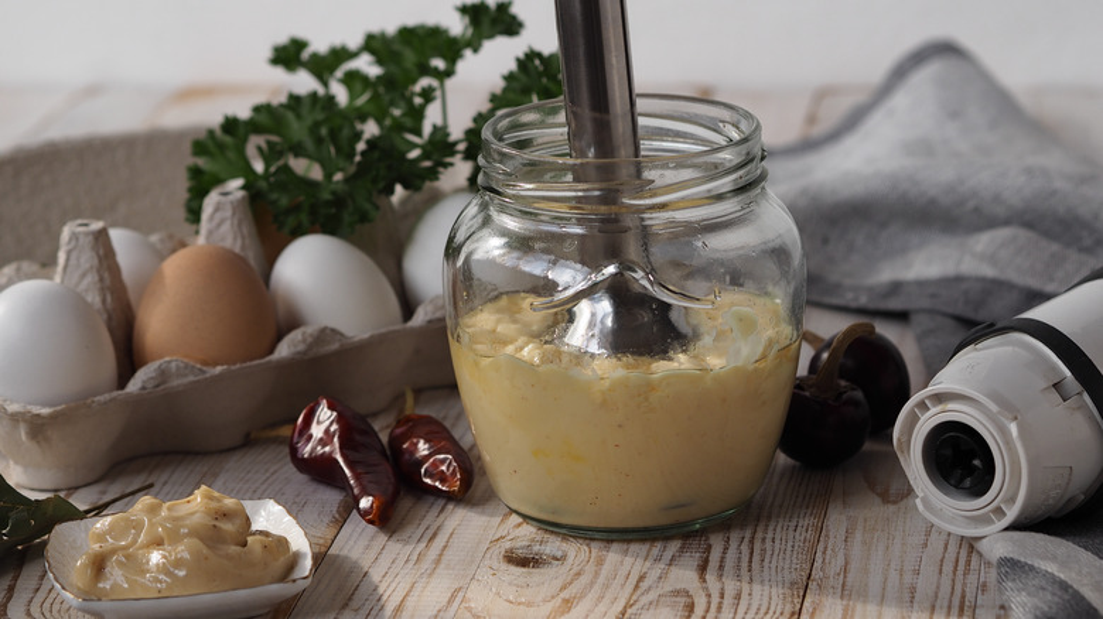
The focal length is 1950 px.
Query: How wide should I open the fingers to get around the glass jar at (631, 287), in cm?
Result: 9.9cm
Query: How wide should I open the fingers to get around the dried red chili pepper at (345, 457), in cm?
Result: 2.3cm
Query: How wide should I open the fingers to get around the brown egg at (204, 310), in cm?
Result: 4.4cm
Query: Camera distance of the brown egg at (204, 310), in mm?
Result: 613mm
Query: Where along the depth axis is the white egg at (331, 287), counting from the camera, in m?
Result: 0.637m
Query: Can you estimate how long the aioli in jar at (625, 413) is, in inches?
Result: 3.5in
